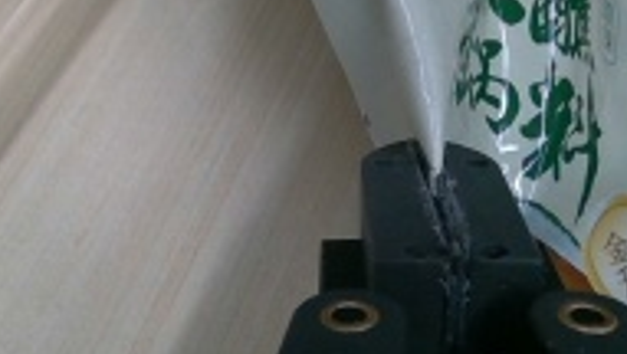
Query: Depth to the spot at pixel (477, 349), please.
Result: The camera is 7.9cm from the spot at pixel (477, 349).
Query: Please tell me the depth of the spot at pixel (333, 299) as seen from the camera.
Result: Somewhere near 7.5cm.
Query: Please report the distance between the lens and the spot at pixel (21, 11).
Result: I'd say 16.5cm.
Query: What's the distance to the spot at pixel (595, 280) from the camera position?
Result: Approximately 11.1cm.
